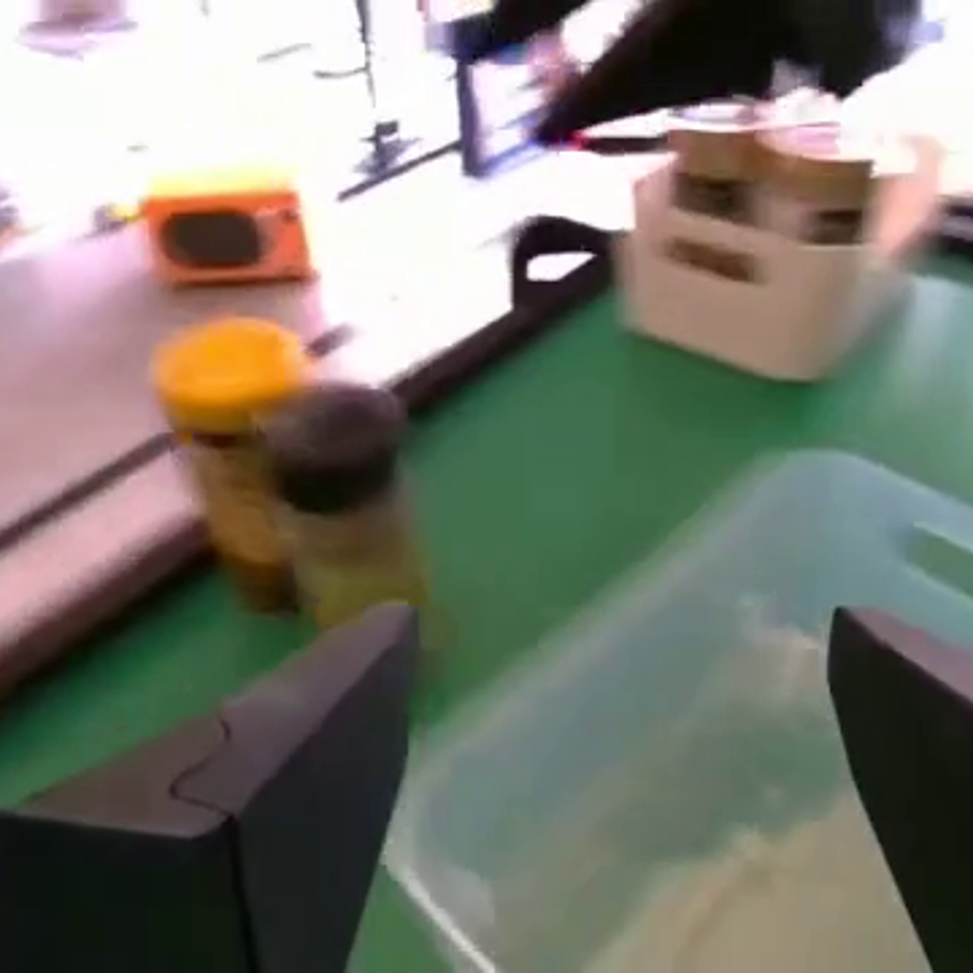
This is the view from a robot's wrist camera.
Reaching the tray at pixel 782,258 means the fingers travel 10.5 centimeters right, 1.9 centimeters up and 34.7 centimeters forward.
